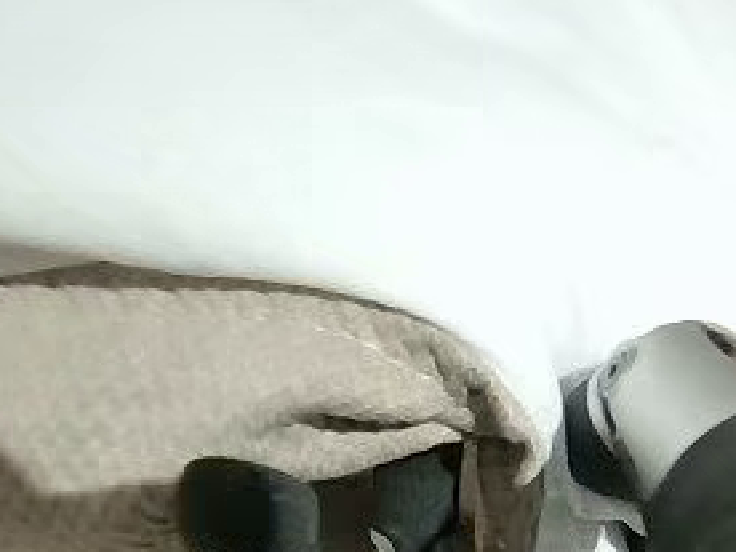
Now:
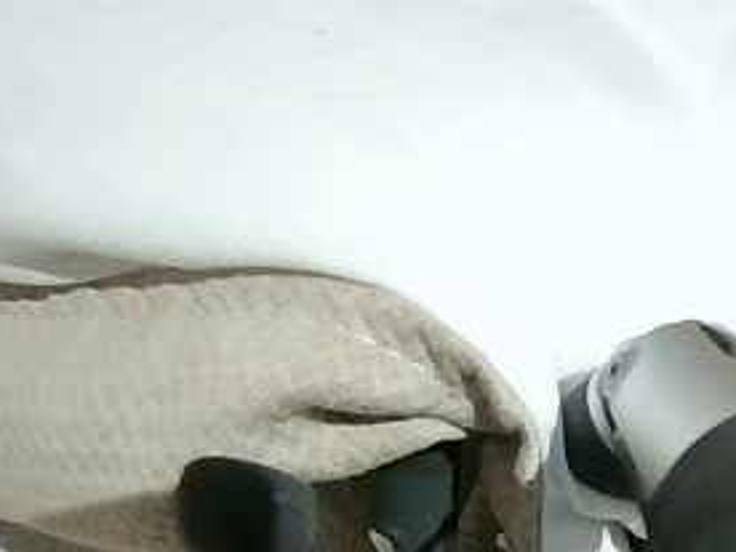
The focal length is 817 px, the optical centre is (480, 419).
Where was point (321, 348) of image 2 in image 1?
moved
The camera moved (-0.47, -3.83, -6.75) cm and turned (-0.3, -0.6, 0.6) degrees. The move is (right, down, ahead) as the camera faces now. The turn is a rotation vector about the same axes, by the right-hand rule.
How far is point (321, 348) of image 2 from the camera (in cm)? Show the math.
Match in image 1: it moved, so can't triangulate
Depth: about 11.7 cm
